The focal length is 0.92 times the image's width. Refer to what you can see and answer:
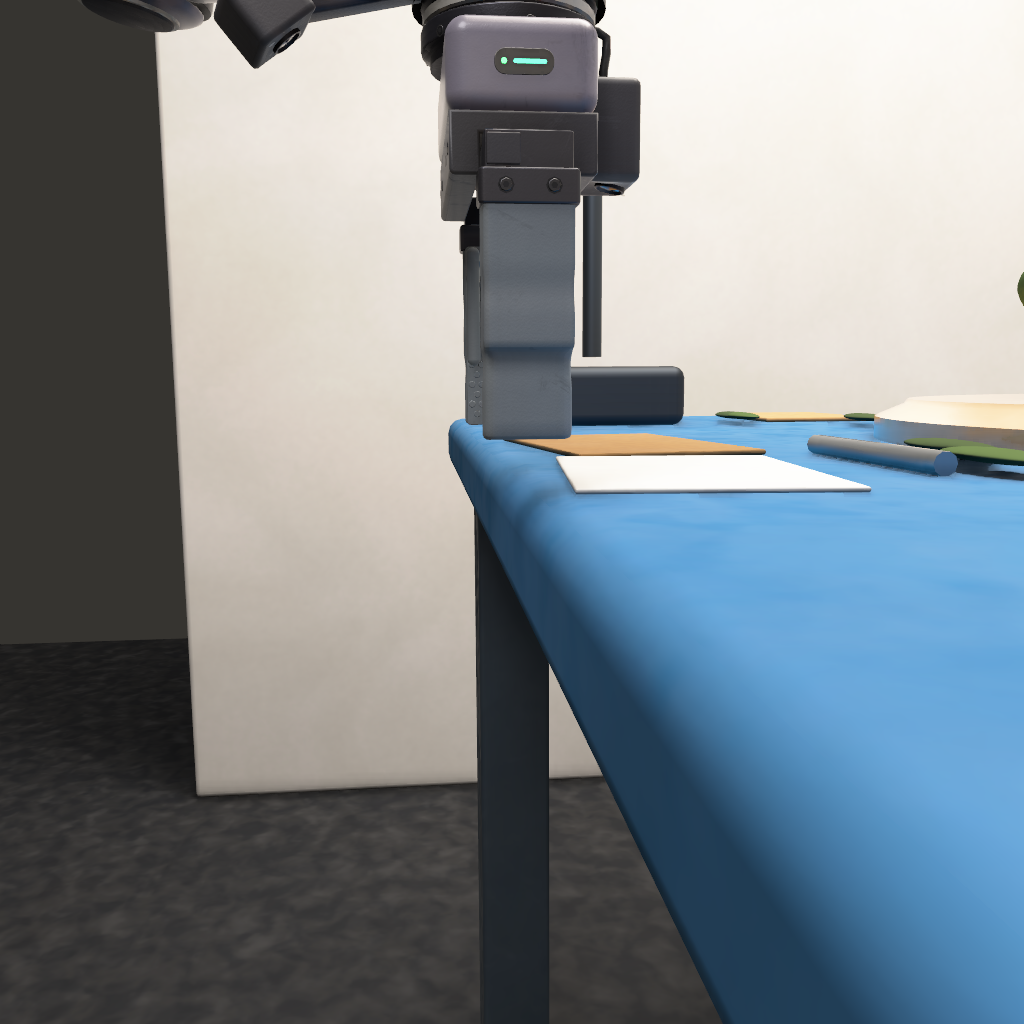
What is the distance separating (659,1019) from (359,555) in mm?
906

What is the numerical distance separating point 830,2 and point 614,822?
4.873 ft

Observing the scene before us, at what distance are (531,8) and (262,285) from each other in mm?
1409

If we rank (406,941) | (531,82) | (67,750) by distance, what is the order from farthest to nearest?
1. (67,750)
2. (406,941)
3. (531,82)

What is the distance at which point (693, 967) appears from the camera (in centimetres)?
123.5

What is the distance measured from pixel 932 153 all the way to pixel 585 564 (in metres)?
1.802

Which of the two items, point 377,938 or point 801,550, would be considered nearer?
point 801,550

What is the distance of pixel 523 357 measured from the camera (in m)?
0.303

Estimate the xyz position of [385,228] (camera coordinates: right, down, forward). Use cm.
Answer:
(-21.9, -49.1, 164.3)

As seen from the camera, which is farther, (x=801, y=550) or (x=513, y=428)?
(x=513, y=428)

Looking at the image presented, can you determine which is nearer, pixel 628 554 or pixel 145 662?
pixel 628 554

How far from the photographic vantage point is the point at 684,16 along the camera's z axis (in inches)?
64.84

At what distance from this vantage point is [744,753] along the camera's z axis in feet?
0.371

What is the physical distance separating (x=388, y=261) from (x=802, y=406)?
2.625ft

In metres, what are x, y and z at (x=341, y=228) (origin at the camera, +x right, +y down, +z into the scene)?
(-0.294, -0.489, 1.636)

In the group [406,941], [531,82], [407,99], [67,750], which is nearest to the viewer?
[531,82]

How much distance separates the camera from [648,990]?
118.9 centimetres

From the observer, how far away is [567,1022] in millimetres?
1131

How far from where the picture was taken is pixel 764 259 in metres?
1.718

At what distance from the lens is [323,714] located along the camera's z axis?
1748 millimetres

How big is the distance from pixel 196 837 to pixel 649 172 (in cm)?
138.8

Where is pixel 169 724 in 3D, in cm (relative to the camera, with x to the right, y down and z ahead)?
(-76.9, 47.7, 213.0)

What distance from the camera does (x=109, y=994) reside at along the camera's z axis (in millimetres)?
1189
